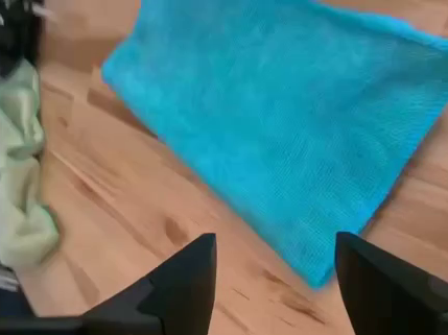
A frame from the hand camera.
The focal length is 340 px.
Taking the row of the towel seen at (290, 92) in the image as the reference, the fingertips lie below it.
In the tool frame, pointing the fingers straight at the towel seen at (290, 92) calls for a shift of 1.7 centimeters to the right and 3.7 centimeters up.
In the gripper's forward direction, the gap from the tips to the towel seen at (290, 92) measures 13.2 centimeters.
